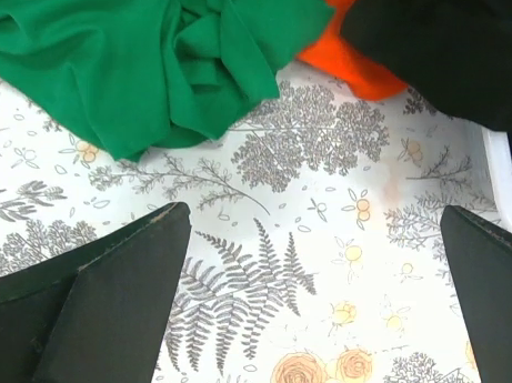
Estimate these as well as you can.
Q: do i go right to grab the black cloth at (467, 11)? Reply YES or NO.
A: YES
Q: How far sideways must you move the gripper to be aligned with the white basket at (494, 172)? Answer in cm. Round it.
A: Right 10 cm
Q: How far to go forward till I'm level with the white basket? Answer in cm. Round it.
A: 7 cm
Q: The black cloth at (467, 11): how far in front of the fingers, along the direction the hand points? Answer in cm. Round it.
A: 13 cm
